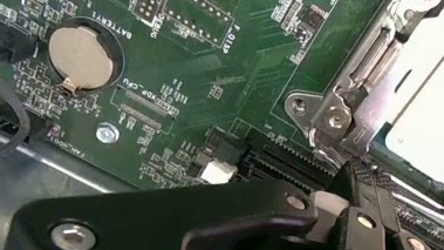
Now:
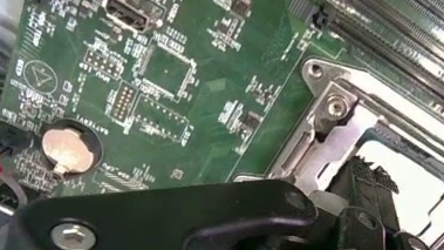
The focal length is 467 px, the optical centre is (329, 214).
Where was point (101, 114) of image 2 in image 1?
[123, 10]
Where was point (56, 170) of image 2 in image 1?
[66, 85]
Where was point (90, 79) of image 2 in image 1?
out of view
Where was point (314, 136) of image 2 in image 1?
[394, 34]
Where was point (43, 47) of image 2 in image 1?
out of view
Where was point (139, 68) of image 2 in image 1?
out of view
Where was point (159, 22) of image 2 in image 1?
out of view
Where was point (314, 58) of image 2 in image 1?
out of view
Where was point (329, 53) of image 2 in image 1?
out of view
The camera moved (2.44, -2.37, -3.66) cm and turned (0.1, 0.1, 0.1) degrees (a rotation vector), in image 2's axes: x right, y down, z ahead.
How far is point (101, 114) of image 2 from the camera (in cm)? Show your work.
Match in image 1: (123, 10)
Lens distortion: small
Without the rotation = (123, 10) rotated by (-0.1, -0.1, -0.1) degrees = (122, 11)
Parallax in y = 11 - 114 = -103 px
Pixels from centre = 11 - 214 = -203 px
Depth = (focal length × move down - pixels from centre × move ahead) / parallax = (467 × (-2.37) - (-203) × (-3.66)) / (-103) = (-1106.79 - 742.98) / (-103) = -1849.77 / (-103) = 18.0 cm
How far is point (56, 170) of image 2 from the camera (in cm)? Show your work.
Match in image 1: (66, 85)
Lens distortion: small
Without the rotation = (66, 85) rotated by (-0.1, -0.1, -0.1) degrees = (65, 86)
Parallax in y = 86 - 170 = -84 px
Pixels from centre = 86 - 214 = -128 px
Depth = (focal length × move down - pixels from centre × move ahead) / parallax = (467 × (-2.37) - (-128) × (-3.66)) / (-84) = (-1106.79 - 468.48) / (-84) = -1575.27 / (-84) = 18.8 cm
